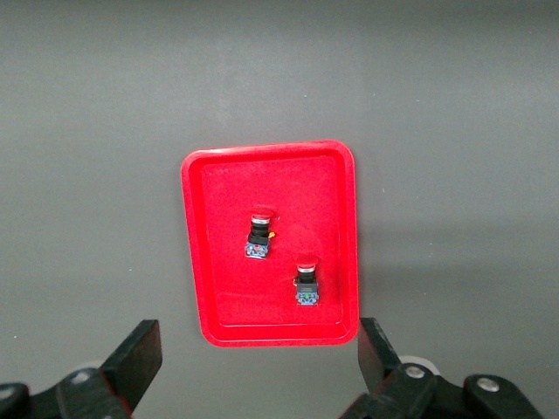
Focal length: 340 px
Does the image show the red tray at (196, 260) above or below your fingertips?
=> The red tray at (196, 260) appears above the fingertips in the image.
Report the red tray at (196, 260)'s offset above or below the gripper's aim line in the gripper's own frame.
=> In gripper coordinates, the vertical correction needed to align with the red tray at (196, 260) is 4.9 cm down.
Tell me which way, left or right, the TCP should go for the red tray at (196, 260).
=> Relative to the gripper, the red tray at (196, 260) is on the left.
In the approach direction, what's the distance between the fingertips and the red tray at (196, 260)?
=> For the fingertips to be even with the red tray at (196, 260), the arm must advance 38.6 cm.
